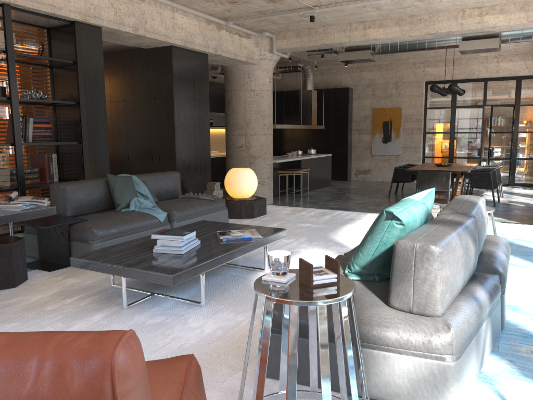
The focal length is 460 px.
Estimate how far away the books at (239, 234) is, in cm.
371.6
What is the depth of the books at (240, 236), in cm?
371.5
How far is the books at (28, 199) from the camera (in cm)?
373.7
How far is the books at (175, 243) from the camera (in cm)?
334.9
